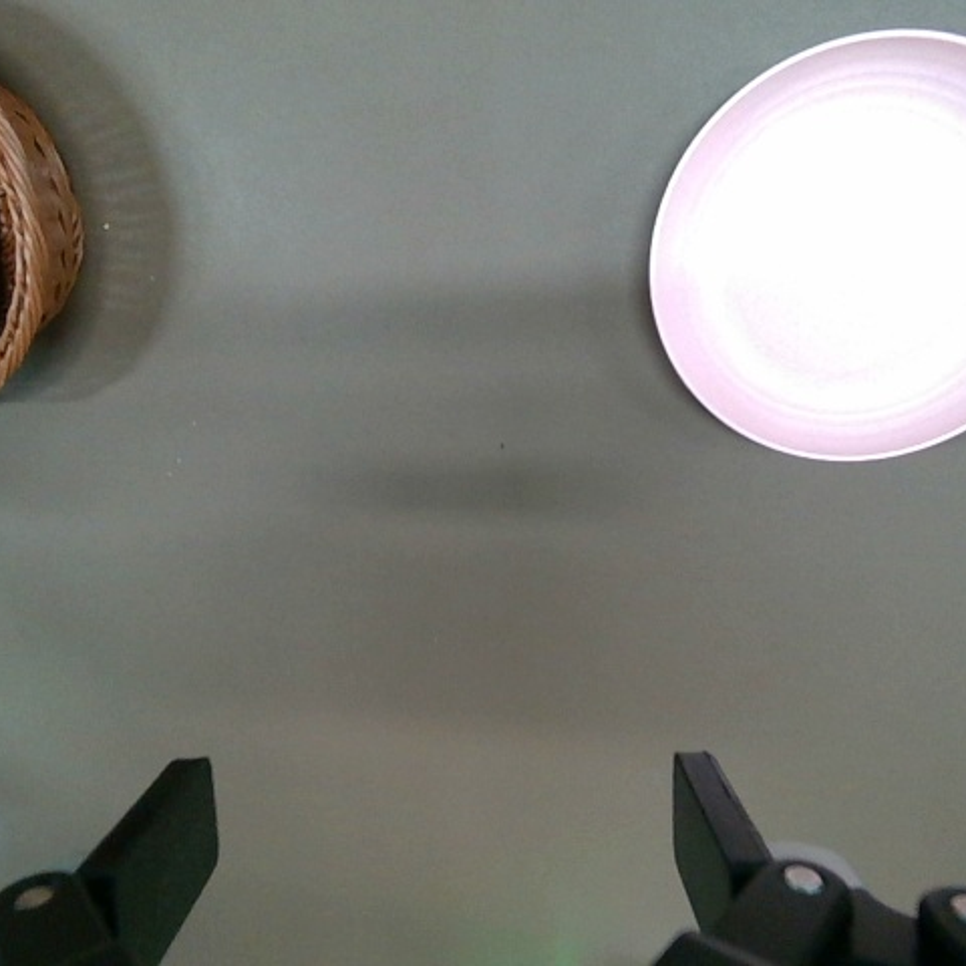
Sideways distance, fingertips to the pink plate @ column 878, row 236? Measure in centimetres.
20cm to the right.

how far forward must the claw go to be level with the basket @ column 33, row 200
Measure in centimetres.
About 29cm.

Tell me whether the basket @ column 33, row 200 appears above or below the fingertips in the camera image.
Above.

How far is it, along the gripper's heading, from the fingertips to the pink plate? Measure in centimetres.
About 23cm.

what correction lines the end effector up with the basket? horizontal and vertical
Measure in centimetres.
24cm to the left / 19cm up.

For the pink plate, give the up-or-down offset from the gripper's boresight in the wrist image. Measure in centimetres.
16cm up.

